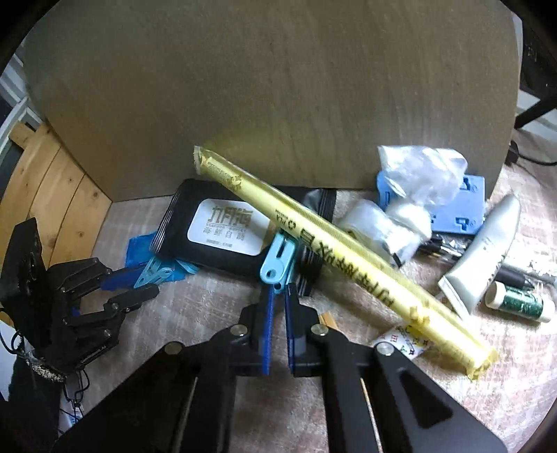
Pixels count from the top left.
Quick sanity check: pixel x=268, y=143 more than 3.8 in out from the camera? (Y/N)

Y

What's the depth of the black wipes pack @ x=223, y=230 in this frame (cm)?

roughly 18.9 cm

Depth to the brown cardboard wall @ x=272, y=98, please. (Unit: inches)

roughly 4.7 in

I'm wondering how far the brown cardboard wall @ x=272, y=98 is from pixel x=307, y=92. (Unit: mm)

roughly 24 mm

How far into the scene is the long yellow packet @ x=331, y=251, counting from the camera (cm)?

roughly 11.5 cm

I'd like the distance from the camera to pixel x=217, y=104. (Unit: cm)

roughly 13.3 cm

